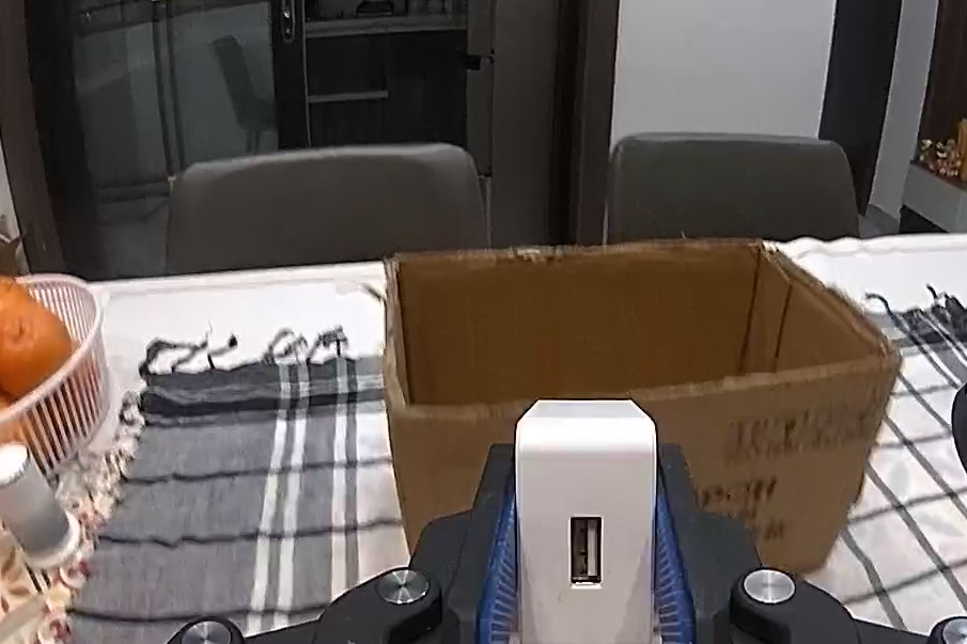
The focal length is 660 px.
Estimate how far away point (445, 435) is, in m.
0.23
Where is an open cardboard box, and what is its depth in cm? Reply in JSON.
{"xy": [707, 434], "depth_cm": 26.4}
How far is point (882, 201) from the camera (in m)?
2.98
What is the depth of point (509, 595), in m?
0.09
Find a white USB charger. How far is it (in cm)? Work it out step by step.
Position in the image: (587, 534)
Opposite edges: (517, 529), (652, 529)
Size in pixels = 652 - 517 = 135 px
True size ≈ 2.0 cm
Depth = focal length * true size / size in pixels = 660 * 2.0 / 135 = 9.8 cm
